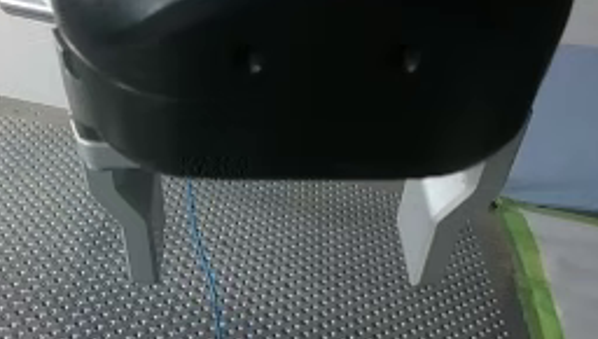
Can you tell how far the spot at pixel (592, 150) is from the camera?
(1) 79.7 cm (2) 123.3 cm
(2) 123.3 cm
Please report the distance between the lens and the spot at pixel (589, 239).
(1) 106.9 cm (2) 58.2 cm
(1) 106.9 cm
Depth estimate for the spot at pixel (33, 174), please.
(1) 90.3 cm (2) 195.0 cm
(1) 90.3 cm
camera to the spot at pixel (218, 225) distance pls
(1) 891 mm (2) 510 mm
(1) 891 mm
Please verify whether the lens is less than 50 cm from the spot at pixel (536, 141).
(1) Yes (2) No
(2) No
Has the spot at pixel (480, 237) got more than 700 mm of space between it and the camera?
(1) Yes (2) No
(1) Yes
